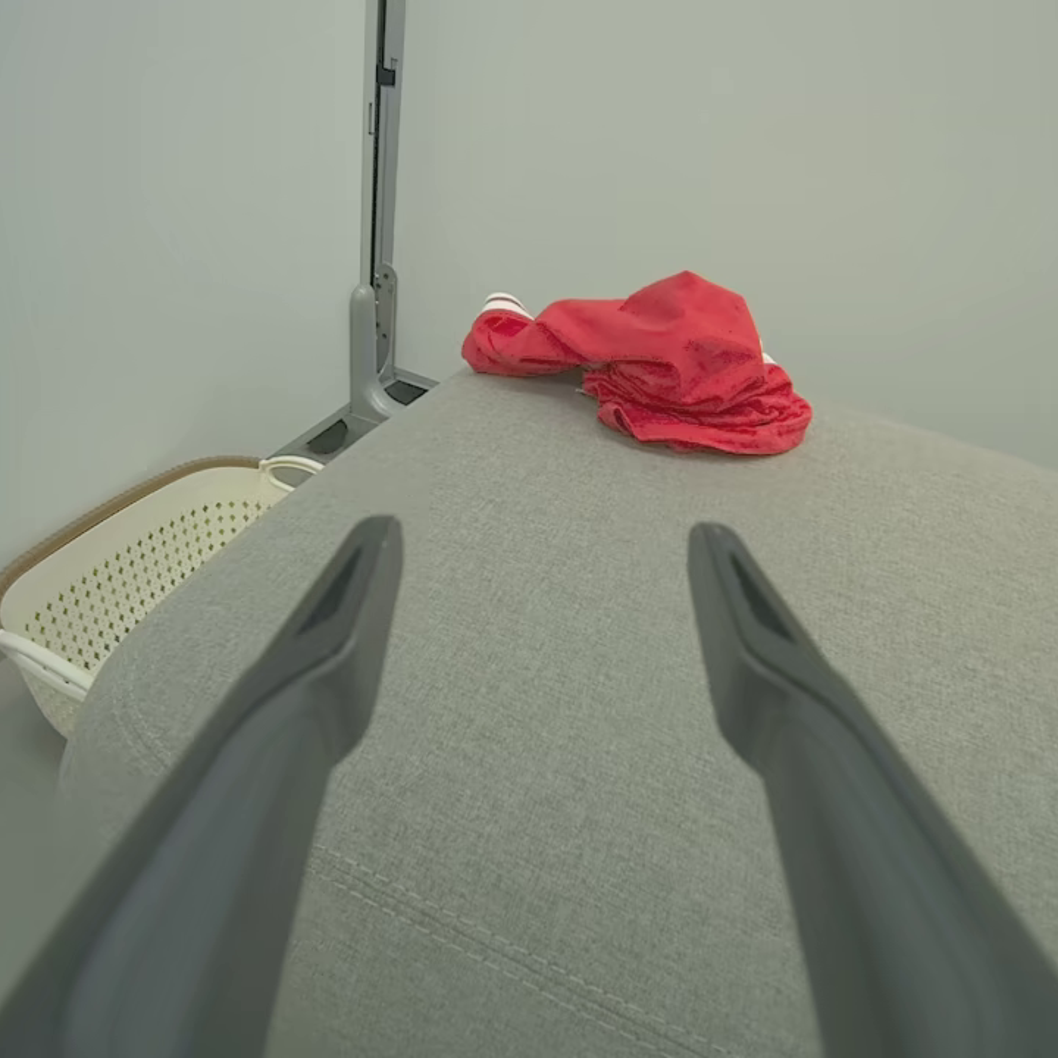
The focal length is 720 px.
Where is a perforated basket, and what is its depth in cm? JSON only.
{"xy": [75, 592], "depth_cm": 63.2}
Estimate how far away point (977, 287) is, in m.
0.788
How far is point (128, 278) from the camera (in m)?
0.614
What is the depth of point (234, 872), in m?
0.061
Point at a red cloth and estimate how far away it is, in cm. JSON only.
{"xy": [689, 391], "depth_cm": 43.8}
